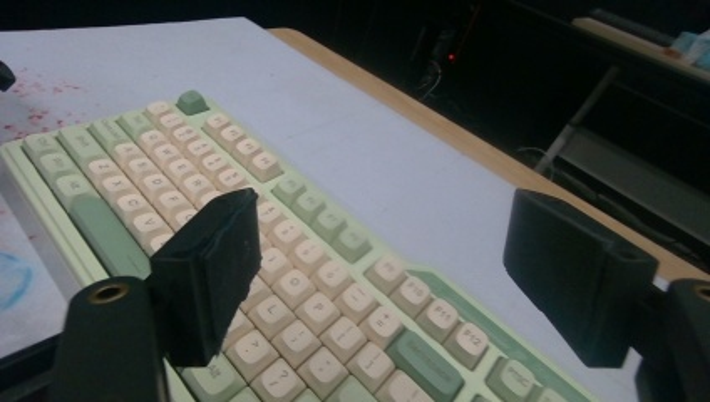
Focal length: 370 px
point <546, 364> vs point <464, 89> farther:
point <464, 89>
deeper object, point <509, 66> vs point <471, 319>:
point <509, 66>
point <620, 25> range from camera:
100 cm
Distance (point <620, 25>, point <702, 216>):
73 cm
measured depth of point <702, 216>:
123 cm
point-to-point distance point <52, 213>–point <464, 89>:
174 cm
